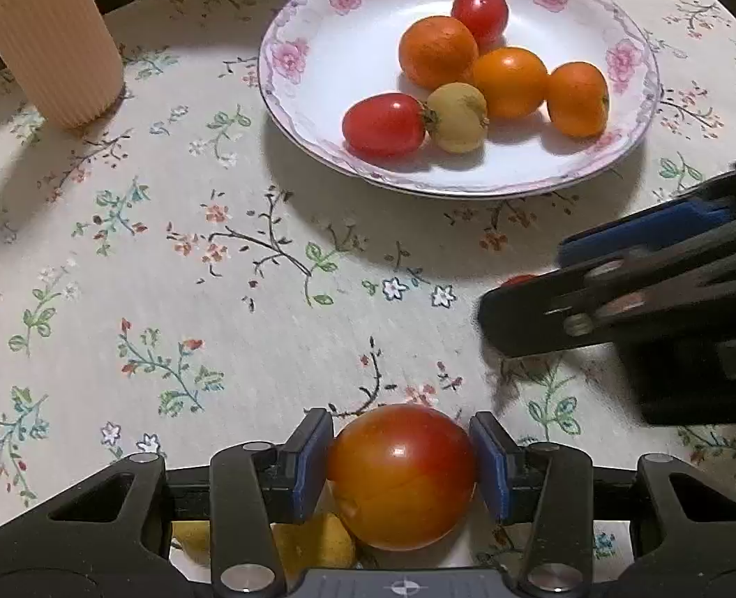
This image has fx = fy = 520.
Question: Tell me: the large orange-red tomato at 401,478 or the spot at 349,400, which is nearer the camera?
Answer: large orange-red tomato at 401,478

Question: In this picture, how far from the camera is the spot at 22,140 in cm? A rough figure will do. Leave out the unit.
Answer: 26

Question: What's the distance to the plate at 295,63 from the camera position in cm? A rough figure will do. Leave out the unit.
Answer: 23

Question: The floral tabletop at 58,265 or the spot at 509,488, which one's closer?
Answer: spot at 509,488

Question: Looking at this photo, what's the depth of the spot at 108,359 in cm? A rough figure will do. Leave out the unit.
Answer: 19

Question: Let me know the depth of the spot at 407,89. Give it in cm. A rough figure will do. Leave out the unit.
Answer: 23

